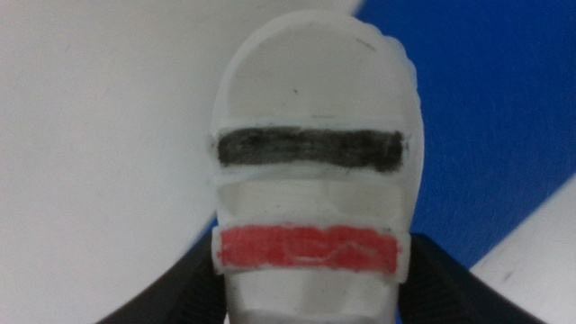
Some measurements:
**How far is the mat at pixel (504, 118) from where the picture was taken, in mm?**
150 mm

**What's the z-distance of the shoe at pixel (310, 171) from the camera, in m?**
0.087 m

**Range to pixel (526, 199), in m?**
0.157 m

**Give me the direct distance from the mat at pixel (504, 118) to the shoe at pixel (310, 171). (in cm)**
10.0 cm

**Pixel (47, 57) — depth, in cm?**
17.6 cm

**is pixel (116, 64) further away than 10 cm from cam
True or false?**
true

